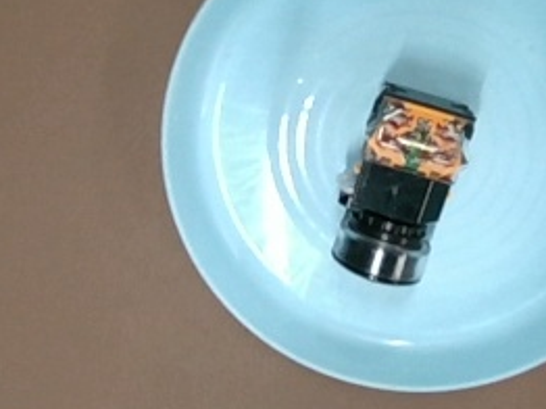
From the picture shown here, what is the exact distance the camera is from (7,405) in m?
0.37

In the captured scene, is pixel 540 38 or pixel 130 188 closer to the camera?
pixel 540 38

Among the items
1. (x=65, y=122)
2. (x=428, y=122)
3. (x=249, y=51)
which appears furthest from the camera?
(x=65, y=122)

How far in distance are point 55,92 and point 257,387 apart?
5.77 inches

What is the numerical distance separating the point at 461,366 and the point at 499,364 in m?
0.01

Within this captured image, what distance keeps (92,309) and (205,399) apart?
0.06 meters

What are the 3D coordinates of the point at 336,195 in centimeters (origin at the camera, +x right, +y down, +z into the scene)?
(2.5, -0.4, 30.9)

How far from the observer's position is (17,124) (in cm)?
32.6

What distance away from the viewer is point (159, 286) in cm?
33.9

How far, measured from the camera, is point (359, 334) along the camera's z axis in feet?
1.06

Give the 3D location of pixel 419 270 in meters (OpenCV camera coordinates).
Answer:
(0.053, 0.023, 0.290)

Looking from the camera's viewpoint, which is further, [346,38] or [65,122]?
[65,122]

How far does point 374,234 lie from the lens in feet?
0.93

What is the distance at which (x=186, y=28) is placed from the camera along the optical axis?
30.4cm

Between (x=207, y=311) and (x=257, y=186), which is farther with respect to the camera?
(x=207, y=311)

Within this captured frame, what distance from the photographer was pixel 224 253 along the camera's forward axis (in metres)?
0.32

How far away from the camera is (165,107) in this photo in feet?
0.97

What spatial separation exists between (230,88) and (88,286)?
108 millimetres

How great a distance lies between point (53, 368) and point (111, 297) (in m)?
0.04

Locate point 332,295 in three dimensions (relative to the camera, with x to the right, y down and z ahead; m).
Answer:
(0.024, 0.035, 0.321)

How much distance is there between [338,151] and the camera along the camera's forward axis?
30.5cm

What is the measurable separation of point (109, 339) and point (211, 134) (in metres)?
0.10

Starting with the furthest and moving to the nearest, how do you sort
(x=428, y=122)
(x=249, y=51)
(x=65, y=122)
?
(x=65, y=122)
(x=249, y=51)
(x=428, y=122)
